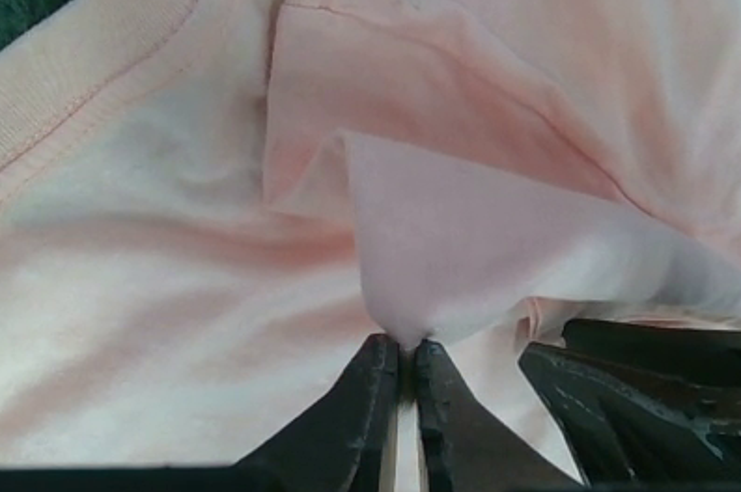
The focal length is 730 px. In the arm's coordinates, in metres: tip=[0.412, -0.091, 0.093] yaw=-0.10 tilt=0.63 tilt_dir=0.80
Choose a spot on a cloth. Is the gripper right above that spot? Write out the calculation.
Cloth: pixel (417, 75)
Spot straight below the gripper: (406, 352)
Gap right in the picture: about 0.034 m
Gap up in the picture: about 0.045 m
Picture right, in the arm's axes = (cos(yaw), sin(yaw)) = (cos(-0.10), sin(-0.10)) = (0.995, -0.100)
Picture up, in the arm's axes = (-sin(yaw), cos(yaw)) = (0.100, 0.995)
Move = gap right * picture right + gap up * picture up = 0.034 * (0.995, -0.100) + 0.045 * (0.100, 0.995) = (0.038, 0.041) m
New position = tip + move = (0.412, -0.091) + (0.038, 0.041) = (0.450, -0.050) m
Length of the move = sqrt(0.038^2 + 0.041^2) = 0.056 m
Lined up (within 0.02 m)? 0.056 >= 0.02, so no
